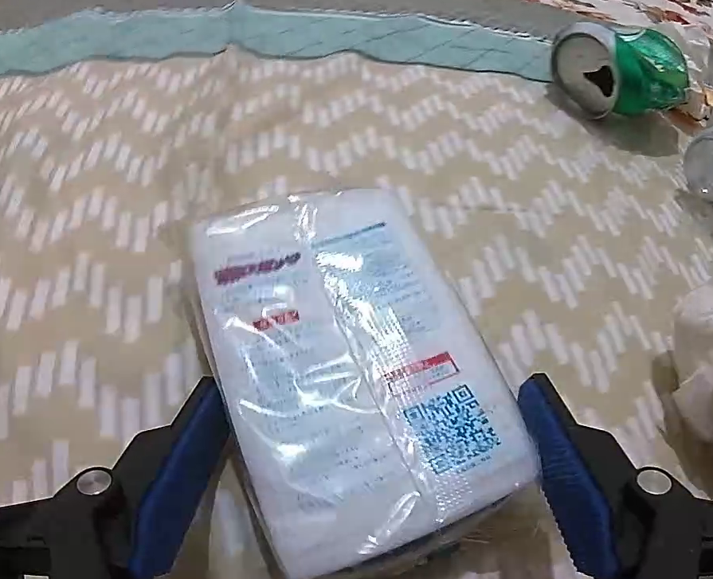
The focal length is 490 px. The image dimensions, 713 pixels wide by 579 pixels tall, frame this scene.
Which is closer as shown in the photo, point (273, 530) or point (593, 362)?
point (273, 530)

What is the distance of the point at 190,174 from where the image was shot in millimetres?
184

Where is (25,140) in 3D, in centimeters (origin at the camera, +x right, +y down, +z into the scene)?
(-15.7, -6.7, 18.4)

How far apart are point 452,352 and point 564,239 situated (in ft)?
0.37

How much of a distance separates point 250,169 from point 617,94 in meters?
0.20

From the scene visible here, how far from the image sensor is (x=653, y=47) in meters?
0.26

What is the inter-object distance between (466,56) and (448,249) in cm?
18.3

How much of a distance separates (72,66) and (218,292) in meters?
0.22

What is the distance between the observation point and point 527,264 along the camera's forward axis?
0.18 m

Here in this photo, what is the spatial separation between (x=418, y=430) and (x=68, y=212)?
0.496 feet

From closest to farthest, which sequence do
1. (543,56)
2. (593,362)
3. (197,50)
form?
1. (593,362)
2. (197,50)
3. (543,56)

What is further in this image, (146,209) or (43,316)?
(146,209)

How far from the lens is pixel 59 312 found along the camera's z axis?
13.9cm

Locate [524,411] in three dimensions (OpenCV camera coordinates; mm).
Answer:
(39, 29, 109)

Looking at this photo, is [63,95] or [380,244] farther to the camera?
[63,95]

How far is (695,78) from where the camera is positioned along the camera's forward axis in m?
0.27

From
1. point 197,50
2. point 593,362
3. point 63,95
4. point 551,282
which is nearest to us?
point 593,362

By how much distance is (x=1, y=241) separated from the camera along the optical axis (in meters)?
0.15

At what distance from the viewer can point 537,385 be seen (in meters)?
0.11

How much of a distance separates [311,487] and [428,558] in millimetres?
50

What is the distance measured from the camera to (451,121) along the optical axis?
0.23m

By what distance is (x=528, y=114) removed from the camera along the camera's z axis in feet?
0.83

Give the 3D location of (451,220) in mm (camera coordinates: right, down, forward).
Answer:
(37, -27, 190)
